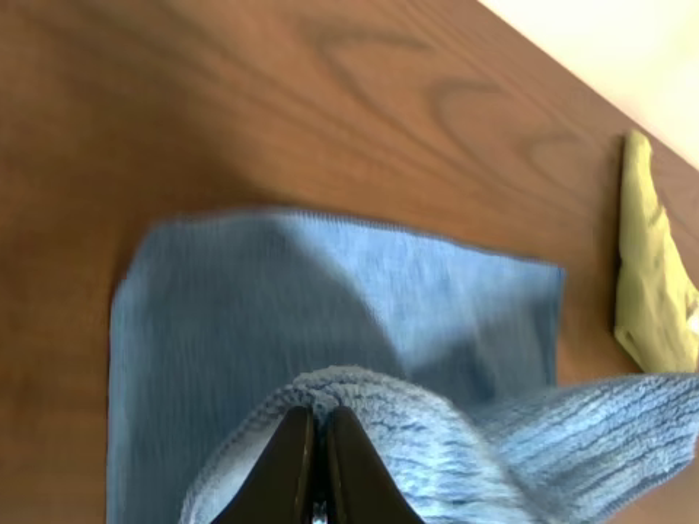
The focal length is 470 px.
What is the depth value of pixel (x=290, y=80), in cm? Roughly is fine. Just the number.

23

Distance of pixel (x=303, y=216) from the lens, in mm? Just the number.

224

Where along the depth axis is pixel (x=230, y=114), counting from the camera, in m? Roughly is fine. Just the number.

0.21

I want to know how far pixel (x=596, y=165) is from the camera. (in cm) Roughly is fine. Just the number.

46

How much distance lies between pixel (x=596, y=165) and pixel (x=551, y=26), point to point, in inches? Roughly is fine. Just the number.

5

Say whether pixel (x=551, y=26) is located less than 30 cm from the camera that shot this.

no

